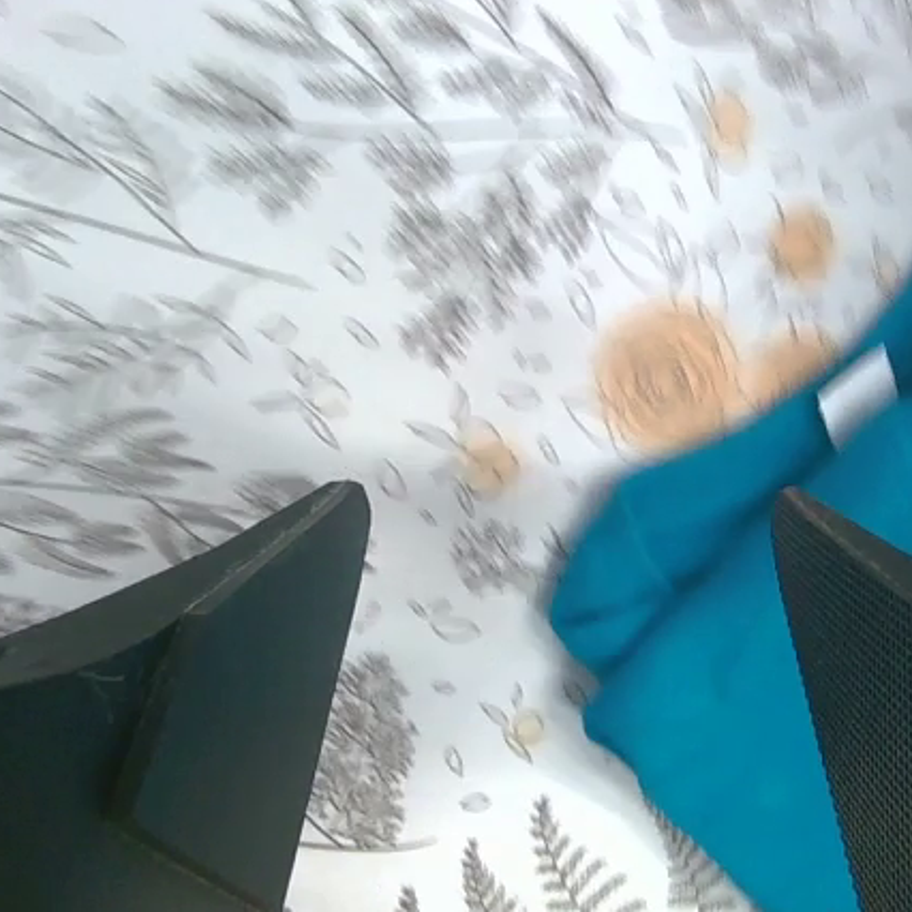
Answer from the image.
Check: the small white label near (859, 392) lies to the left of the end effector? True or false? false
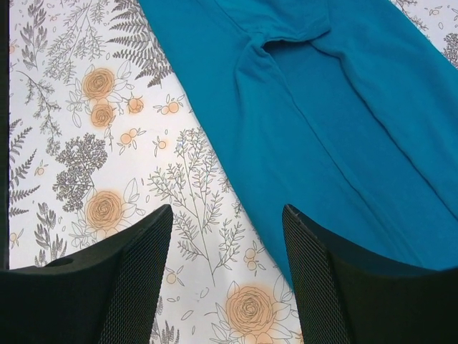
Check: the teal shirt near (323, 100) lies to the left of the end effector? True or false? false
